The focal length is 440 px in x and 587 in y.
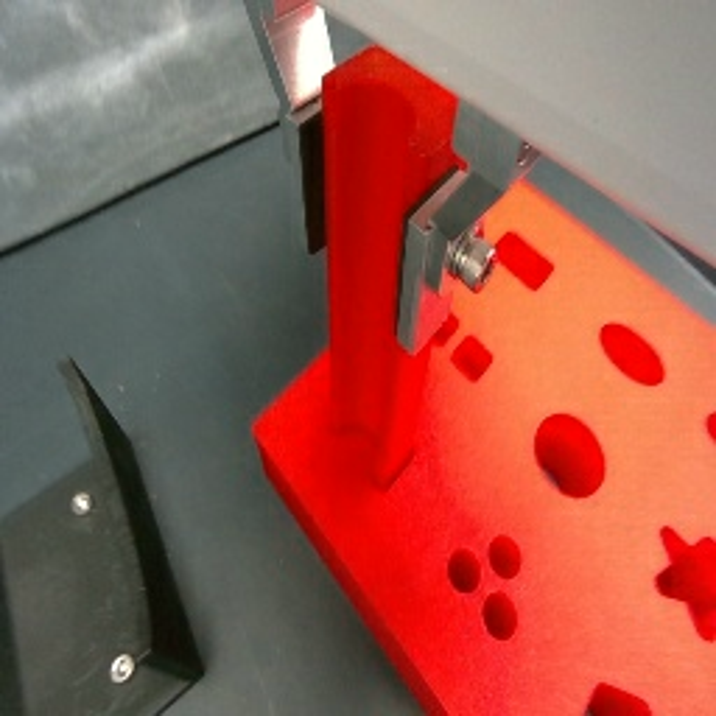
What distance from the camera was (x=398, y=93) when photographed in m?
0.12

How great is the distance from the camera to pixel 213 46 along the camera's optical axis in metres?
0.38

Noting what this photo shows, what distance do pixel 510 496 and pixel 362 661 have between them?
101mm

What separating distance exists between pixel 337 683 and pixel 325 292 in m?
0.20

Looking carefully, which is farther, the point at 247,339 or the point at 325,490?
the point at 247,339

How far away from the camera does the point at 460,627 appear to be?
0.19m

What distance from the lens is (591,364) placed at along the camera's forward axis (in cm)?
24.7

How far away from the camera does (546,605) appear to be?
0.19m

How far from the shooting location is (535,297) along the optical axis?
0.27 meters

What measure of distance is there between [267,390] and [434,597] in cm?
15.2

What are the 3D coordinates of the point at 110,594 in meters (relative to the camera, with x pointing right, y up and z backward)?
(-0.129, -0.096, -0.234)

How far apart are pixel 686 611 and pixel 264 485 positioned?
218 mm

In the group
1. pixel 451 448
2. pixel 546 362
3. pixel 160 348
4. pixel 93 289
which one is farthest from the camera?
pixel 93 289

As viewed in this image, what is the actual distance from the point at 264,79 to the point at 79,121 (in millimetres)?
156

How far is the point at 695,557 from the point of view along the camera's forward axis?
206 mm

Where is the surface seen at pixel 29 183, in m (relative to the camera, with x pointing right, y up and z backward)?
(-0.251, 0.103, -0.338)

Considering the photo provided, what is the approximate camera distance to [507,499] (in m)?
0.21

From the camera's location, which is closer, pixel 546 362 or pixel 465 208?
pixel 465 208

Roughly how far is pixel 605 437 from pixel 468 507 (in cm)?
8.2

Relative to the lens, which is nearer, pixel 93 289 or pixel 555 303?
pixel 555 303

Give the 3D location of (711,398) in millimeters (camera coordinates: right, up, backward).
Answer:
(200, -17, -239)

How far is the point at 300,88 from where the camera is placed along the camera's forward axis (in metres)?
0.14

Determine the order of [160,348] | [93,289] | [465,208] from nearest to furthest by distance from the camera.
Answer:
[465,208], [160,348], [93,289]
